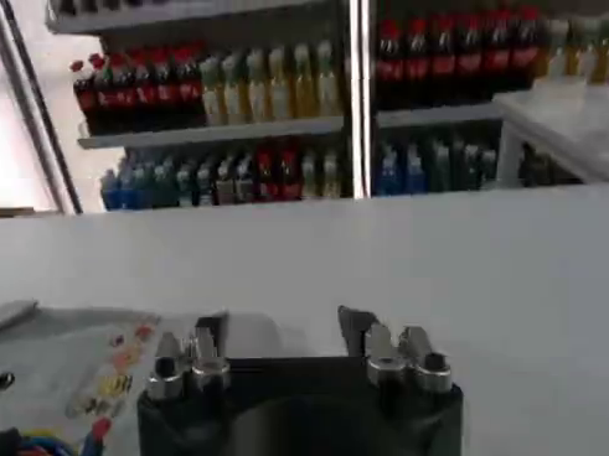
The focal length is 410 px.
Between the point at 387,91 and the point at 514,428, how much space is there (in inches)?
44.05

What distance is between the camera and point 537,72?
3.850 feet

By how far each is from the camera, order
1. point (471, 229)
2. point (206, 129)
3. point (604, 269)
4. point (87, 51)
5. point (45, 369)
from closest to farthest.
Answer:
1. point (45, 369)
2. point (604, 269)
3. point (471, 229)
4. point (206, 129)
5. point (87, 51)

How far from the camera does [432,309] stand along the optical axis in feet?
1.157

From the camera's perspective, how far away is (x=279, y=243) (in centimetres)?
46.9

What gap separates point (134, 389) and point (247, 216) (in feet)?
0.943

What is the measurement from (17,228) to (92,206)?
175.4 centimetres

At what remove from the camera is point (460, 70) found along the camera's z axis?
1180mm

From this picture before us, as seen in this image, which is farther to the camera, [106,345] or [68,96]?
[68,96]

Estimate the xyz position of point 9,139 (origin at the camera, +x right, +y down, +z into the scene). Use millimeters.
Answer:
(-1572, -472, 2072)

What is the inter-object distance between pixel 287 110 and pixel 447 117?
1.523 feet

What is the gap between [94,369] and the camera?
31.2cm

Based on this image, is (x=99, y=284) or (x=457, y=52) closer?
(x=99, y=284)

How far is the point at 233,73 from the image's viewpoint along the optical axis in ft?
4.062

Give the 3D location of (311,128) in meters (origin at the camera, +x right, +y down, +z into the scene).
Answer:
(0.020, -0.300, 1.251)

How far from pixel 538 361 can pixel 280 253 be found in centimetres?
25.5

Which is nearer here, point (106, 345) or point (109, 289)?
point (106, 345)

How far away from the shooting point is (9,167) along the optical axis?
2.151m

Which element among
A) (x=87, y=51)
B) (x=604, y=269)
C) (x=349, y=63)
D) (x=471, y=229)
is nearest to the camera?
(x=604, y=269)

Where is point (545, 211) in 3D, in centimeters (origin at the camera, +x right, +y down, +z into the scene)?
(27.6, -1.9, 49.0)

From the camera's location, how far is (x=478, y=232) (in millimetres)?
459

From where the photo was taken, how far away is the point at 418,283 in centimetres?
38.6

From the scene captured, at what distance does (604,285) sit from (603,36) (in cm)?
107.0
